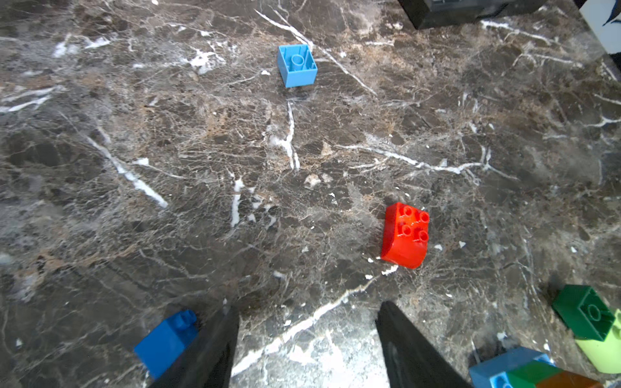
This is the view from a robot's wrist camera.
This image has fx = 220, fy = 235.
Q1. If an object at the centre and the dark blue lego brick at 169,338 were listed from left to right, would the dark blue lego brick at 169,338 be listed before or after the centre object? Answer in JSON.
A1. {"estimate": "before"}

Q2. Lowering the maximum range of a depth filter until one of the small red four-stud plastic brick at 406,224 or the dark blue lego brick at 169,338 is dropped, which goes first? Answer in JSON.
A2. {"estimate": "the small red four-stud plastic brick"}

Q3. If this were one lens of a stereo pair, which would show the smaller disparity between left and right images: the small red four-stud plastic brick at 406,224 or the dark blue lego brick at 169,338? Answer in JSON.
A3. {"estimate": "the small red four-stud plastic brick"}

Q4. Printing this photo line by line beginning at the top, would the dark blue lego brick at 169,338 start printing earlier than the small red four-stud plastic brick at 406,224? Answer in JSON.
A4. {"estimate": "no"}

Q5. Someone behind the camera has a finger on the small red four-stud plastic brick at 406,224. Should I tell them to slide it right or left to reach the dark blue lego brick at 169,338? Answer in JSON.
A5. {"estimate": "left"}

